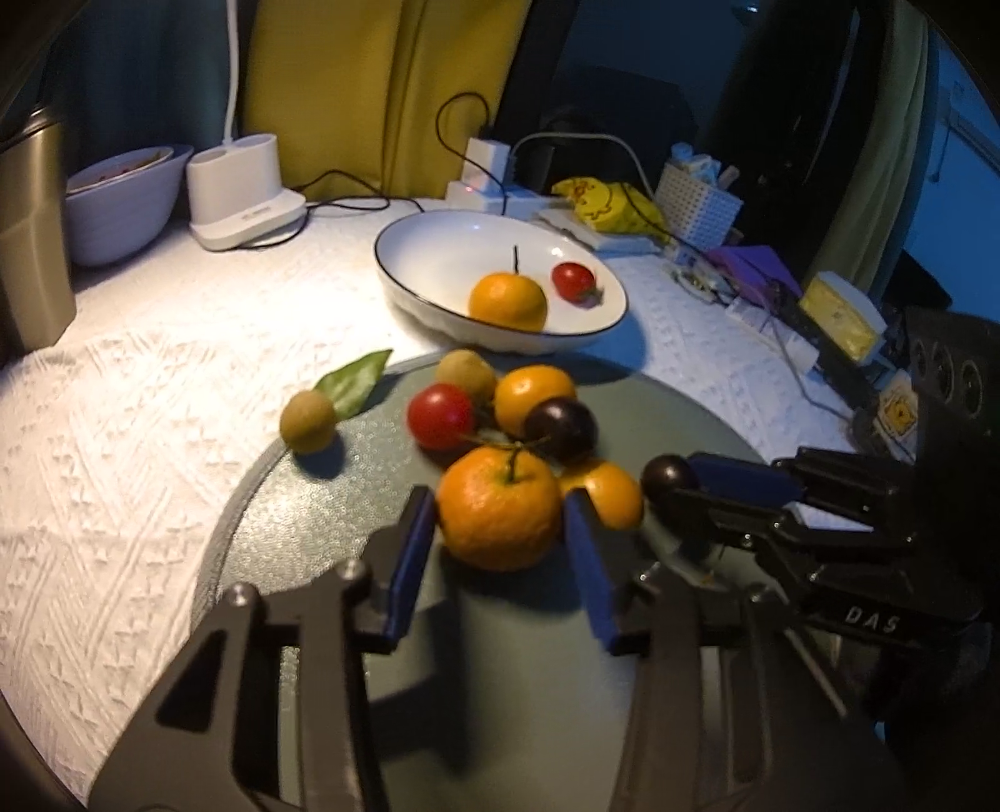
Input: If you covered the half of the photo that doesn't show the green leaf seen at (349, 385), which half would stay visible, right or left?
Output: Left.
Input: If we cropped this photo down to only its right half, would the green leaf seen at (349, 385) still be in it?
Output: No.
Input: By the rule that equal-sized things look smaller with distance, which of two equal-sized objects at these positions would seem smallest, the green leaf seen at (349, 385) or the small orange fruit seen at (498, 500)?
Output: The green leaf.
